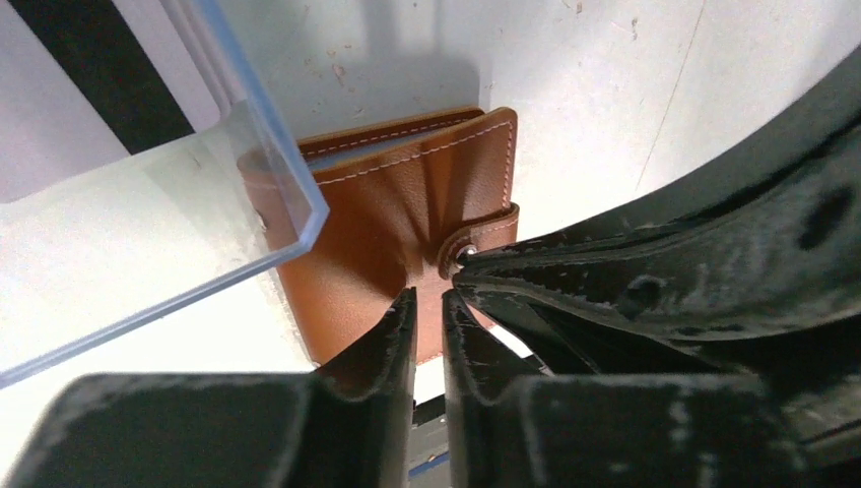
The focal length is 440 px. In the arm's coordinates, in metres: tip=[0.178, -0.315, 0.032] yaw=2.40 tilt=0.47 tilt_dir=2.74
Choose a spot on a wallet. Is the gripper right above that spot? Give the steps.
Wallet: pixel (413, 173)
Spot straight below the gripper: (419, 285)
Gap right in the image ≈ -0.001 m
Gap up in the image ≈ 0.047 m
Image right, in the arm's axes = (cos(yaw), sin(yaw)) = (cos(2.40), sin(2.40)) = (-0.737, 0.675)
Image up, in the arm's axes = (-sin(yaw), cos(yaw)) = (-0.675, -0.737)
Move = gap right × image right + gap up × image up = -0.001 × (-0.737, 0.675) + 0.047 × (-0.675, -0.737) = (-0.031, -0.035) m
New position = tip + move = (0.178, -0.315) + (-0.031, -0.035) = (0.147, -0.350) m
Length of the move = √((-0.031)² + (-0.035)²) = 0.047 m
Lined up (within 0.02 m)? 0.047 ≥ 0.02, so no
